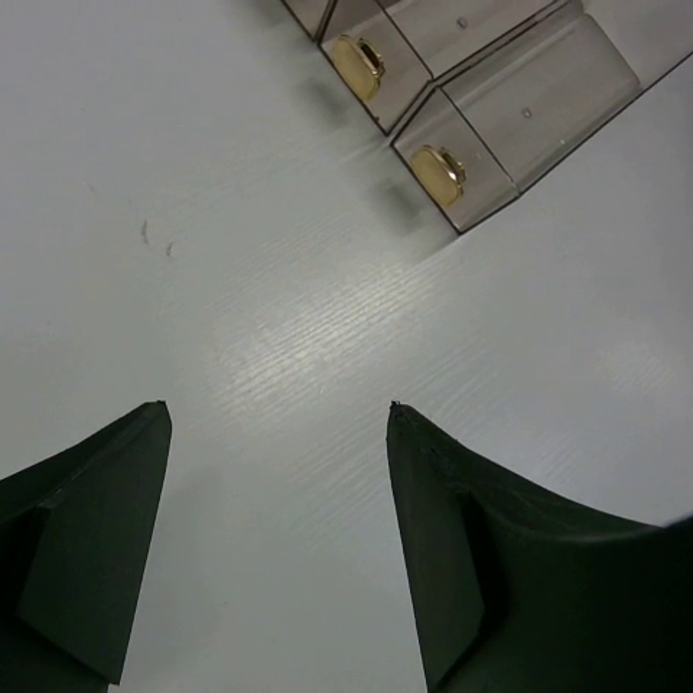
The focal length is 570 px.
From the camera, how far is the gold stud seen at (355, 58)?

About 333 mm.

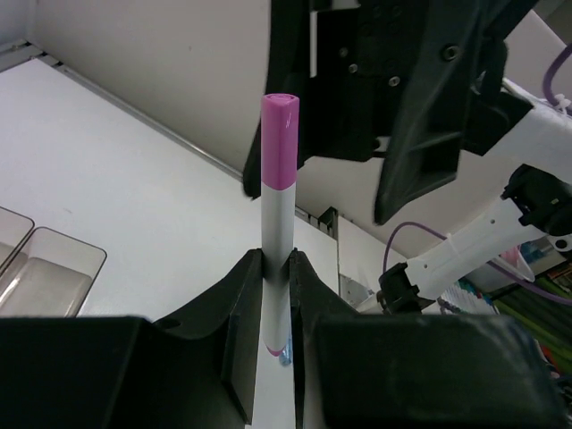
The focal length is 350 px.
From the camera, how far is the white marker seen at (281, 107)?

About 110 mm.

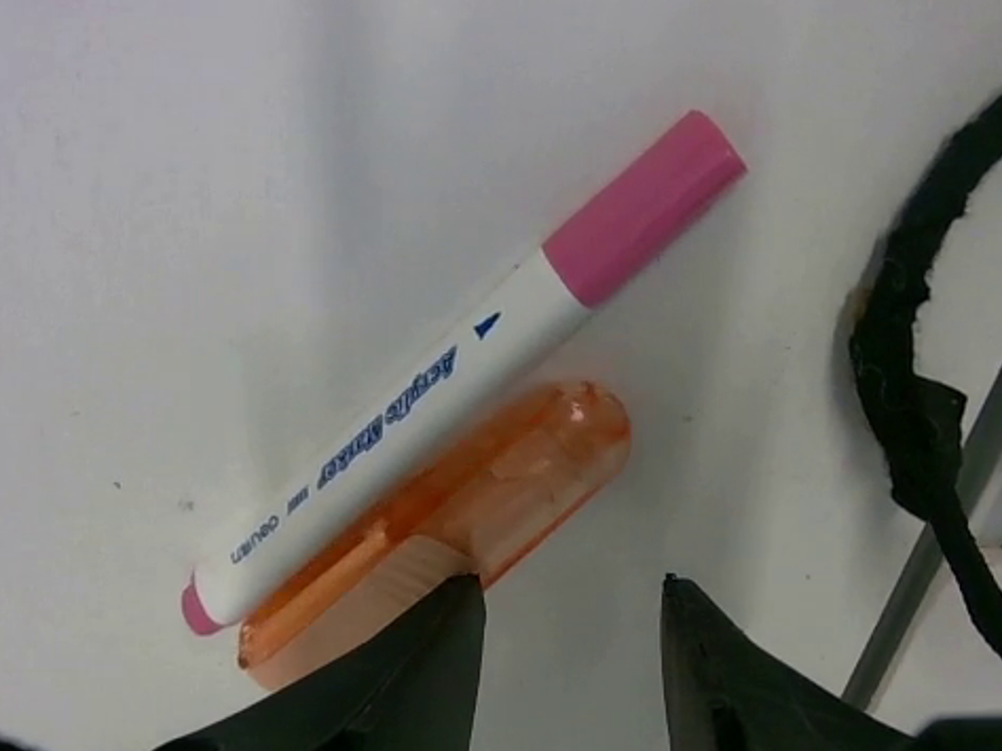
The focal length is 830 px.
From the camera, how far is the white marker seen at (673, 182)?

About 121 mm.

